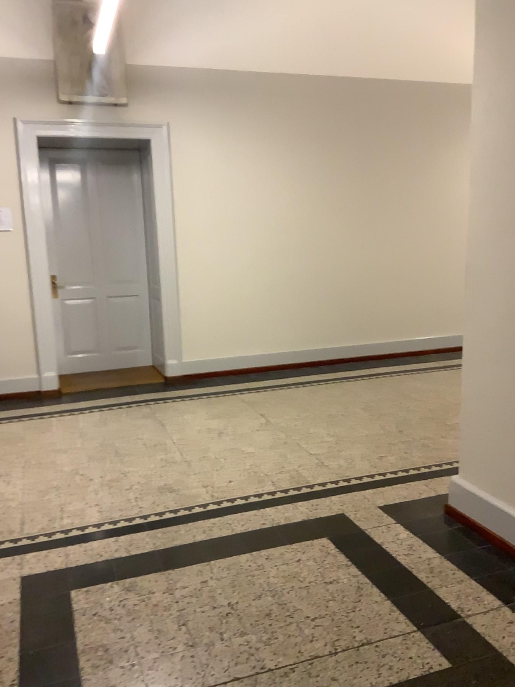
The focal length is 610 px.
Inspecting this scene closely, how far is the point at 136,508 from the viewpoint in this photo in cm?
334

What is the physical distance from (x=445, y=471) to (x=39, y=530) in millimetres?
2371

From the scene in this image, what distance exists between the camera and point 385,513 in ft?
10.6

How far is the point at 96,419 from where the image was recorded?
16.0 ft

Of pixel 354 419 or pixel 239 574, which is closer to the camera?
pixel 239 574

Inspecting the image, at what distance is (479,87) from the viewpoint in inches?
109

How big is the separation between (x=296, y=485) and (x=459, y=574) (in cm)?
115

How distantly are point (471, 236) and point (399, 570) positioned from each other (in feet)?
5.15

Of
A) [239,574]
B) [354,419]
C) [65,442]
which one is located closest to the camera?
[239,574]

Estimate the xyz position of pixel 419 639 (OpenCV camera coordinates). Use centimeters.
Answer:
(59, 108, 224)

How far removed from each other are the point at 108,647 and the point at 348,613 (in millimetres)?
909

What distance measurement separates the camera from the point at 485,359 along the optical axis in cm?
292

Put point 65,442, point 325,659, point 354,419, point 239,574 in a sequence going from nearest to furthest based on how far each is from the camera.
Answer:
point 325,659, point 239,574, point 65,442, point 354,419

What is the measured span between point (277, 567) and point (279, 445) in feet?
5.12

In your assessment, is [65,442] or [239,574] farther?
[65,442]

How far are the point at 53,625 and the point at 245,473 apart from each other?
1622 mm

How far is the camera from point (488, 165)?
2737mm

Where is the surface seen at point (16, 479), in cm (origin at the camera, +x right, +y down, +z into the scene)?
(-149, 84, 376)

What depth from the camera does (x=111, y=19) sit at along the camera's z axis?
3.91 metres

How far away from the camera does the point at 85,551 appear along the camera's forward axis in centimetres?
290

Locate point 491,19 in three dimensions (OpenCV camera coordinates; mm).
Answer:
(1045, -1450, 2718)

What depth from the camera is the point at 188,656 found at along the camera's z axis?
2.16 m
